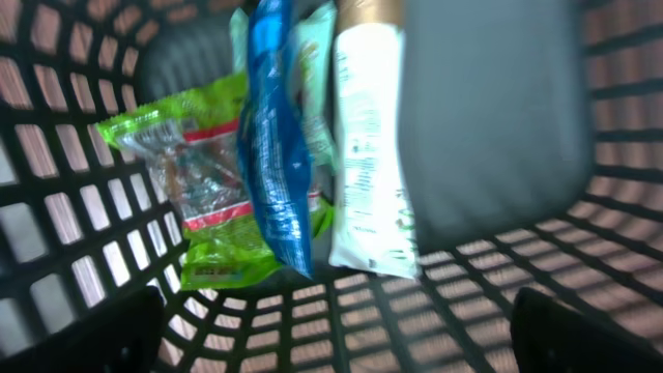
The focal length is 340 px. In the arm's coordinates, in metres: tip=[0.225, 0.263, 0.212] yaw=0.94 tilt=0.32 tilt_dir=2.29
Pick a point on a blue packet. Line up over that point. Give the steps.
Blue packet: pixel (275, 156)
Going straight down, the gripper lands at: (316, 203)
Error right in the picture ≈ -0.025 m
Error up in the picture ≈ 0.036 m
Picture right, in the arm's axes = (cos(yaw), sin(yaw)) = (cos(0.94), sin(0.94)) = (0.590, 0.808)
Picture up, in the arm's axes = (-sin(yaw), cos(yaw)) = (-0.808, 0.590)
Move = error right · picture right + error up · picture up = -0.025 · (0.590, 0.808) + 0.036 · (-0.808, 0.590) = (-0.044, 0.001) m
New position = tip + move = (0.225, 0.263) + (-0.044, 0.001) = (0.181, 0.264) m
Length of the move = √((-0.044)² + 0.001²) = 0.044 m
Lined up already (within 0.02 m)? 0.044 ≥ 0.02, so no
